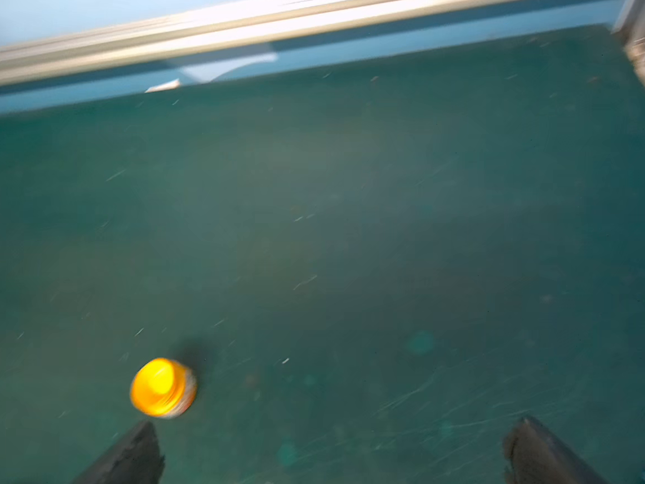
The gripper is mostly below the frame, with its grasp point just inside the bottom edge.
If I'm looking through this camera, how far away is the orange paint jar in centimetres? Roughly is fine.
roughly 27cm

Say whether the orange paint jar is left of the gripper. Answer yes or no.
yes

